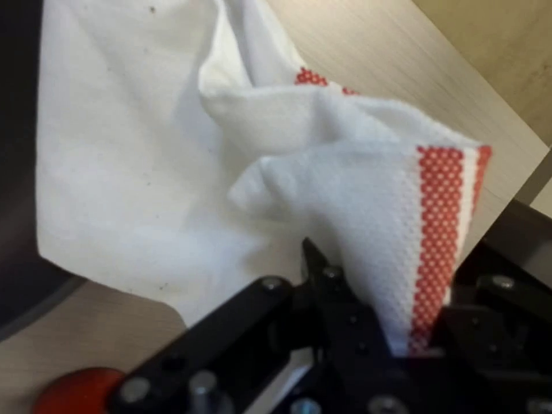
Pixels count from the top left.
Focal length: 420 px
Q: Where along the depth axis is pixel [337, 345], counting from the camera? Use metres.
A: 0.091
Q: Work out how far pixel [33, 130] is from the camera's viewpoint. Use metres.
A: 0.223
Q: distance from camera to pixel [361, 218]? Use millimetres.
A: 111
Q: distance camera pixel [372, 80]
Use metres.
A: 0.302
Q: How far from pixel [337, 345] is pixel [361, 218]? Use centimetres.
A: 3.5
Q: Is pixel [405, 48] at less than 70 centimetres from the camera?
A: yes
